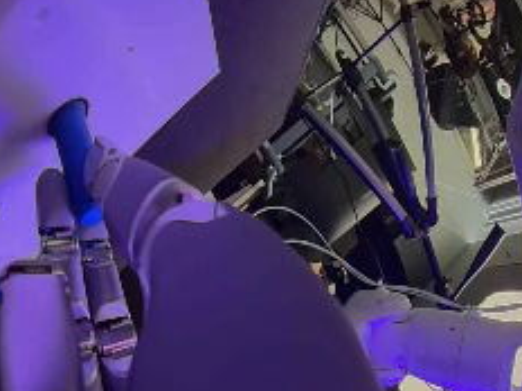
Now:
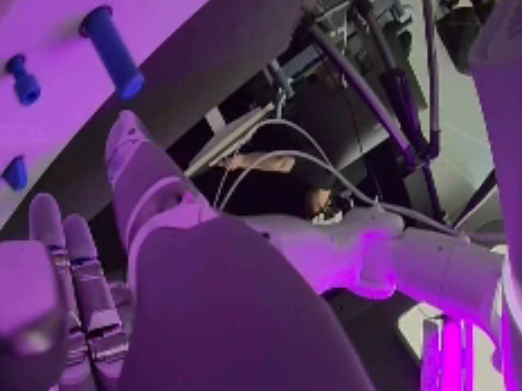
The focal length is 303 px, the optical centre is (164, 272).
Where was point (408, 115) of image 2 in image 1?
[404, 186]
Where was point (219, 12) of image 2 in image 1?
[214, 99]
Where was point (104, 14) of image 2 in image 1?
[78, 109]
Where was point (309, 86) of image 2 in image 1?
[298, 160]
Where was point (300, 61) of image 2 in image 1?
[290, 137]
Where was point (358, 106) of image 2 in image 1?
[351, 178]
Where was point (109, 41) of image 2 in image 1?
[83, 142]
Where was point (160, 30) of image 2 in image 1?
[149, 123]
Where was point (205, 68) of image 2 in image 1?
[198, 158]
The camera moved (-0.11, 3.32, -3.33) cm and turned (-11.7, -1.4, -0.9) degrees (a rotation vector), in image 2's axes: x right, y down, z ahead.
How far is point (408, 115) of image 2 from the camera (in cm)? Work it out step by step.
In image 1: (404, 186)
Lens distortion: too large to triangulate
Depth ≈ 50.6 cm
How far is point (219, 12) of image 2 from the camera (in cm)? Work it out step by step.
In image 1: (214, 99)
Lens distortion: too large to triangulate
Depth ≈ 25.4 cm
